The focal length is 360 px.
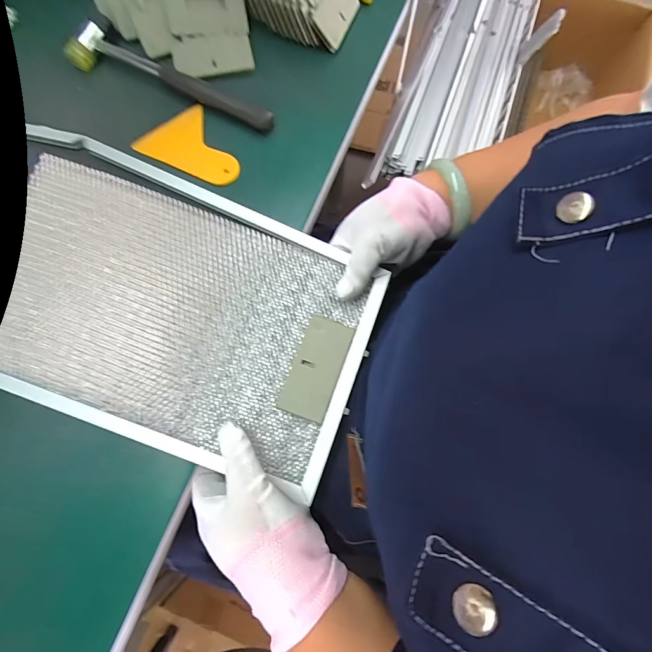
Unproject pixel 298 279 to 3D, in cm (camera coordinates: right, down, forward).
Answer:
(-2.6, -4.3, 33.2)

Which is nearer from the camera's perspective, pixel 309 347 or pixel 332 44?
pixel 309 347

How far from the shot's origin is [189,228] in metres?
0.327

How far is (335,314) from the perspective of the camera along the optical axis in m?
0.322

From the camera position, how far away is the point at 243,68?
15.74 inches

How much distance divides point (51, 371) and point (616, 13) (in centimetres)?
114.8

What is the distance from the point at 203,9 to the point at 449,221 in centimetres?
36.5

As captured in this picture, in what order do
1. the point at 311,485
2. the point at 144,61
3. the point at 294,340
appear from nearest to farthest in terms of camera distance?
1. the point at 311,485
2. the point at 294,340
3. the point at 144,61

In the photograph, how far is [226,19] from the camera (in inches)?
15.74

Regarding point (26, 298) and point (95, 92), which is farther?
point (95, 92)

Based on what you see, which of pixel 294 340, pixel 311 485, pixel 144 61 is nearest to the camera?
pixel 311 485

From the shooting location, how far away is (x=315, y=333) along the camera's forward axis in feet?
1.024

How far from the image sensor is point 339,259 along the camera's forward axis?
33.1 cm

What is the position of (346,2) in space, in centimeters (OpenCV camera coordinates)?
(2.4, -37.6, 41.6)

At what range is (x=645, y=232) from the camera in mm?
145

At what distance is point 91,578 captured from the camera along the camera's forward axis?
1.129 feet

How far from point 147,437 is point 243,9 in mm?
463

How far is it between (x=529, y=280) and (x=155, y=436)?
286 mm

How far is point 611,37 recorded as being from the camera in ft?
2.518

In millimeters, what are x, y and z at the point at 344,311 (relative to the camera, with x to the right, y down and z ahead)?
(16, -13, 322)

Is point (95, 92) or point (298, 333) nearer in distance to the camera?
point (298, 333)

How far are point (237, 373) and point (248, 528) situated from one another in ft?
0.406

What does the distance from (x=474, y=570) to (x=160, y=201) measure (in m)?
0.352
